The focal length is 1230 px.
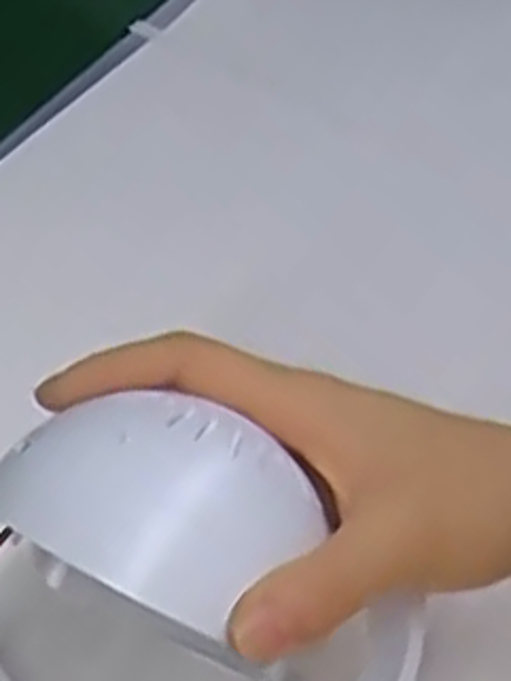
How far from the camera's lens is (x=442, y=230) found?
2.096 ft

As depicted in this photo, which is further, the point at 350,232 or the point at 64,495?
the point at 350,232

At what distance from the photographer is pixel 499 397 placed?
2.220 ft

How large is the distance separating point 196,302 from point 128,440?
1.329 ft

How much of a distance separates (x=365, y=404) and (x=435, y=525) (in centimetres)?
4.4

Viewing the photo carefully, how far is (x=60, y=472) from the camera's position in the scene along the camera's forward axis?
323 millimetres

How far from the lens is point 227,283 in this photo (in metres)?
0.720

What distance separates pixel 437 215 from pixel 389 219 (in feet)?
0.092

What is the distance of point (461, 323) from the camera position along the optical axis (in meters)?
0.663

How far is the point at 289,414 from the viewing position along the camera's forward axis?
14.28 inches

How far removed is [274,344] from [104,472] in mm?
407

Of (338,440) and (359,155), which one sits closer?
(338,440)

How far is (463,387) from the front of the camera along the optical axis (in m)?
0.685

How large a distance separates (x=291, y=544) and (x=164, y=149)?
395mm

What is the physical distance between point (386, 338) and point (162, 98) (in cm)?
18.4

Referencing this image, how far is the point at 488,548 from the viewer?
341mm

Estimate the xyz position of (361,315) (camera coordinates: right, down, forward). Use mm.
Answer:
(60, -15, 692)

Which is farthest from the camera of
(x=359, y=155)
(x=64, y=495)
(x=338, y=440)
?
(x=359, y=155)

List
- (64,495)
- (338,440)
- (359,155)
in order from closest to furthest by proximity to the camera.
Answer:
(64,495) → (338,440) → (359,155)

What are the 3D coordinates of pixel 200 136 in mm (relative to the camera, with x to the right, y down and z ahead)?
(-31, -114, 678)

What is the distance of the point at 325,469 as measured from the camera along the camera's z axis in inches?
14.11

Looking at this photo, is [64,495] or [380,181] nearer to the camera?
[64,495]

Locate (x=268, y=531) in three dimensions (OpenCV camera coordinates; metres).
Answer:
(0.003, 0.051, 0.335)
